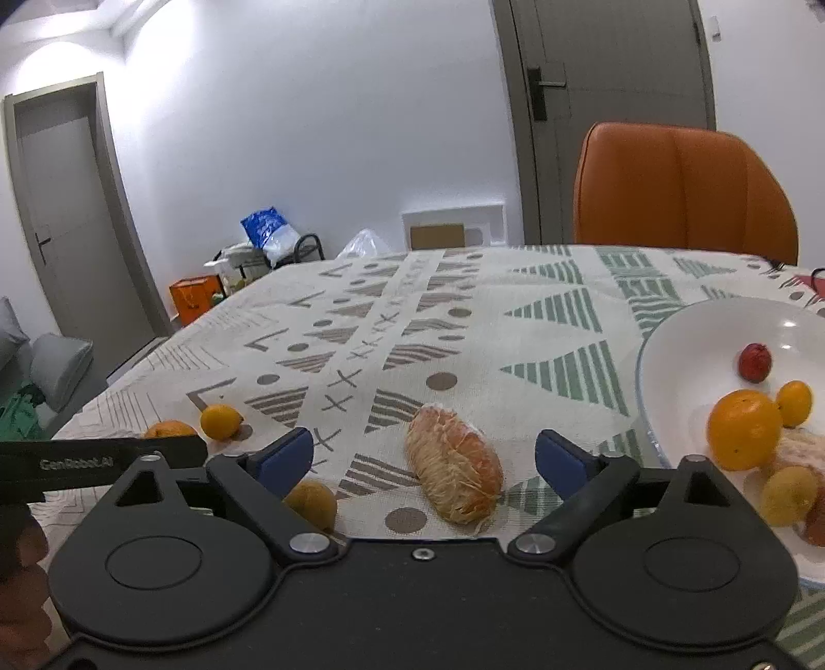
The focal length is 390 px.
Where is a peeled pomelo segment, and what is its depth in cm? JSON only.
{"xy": [454, 477], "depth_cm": 16.0}
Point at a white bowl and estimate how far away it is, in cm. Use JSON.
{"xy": [686, 330], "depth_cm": 18.7}
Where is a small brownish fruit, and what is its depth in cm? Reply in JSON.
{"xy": [312, 503], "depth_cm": 15.2}
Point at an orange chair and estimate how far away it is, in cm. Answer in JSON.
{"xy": [683, 191], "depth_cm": 55.1}
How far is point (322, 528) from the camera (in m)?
0.153
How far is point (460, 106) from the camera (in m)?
1.373
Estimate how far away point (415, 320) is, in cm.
31.2
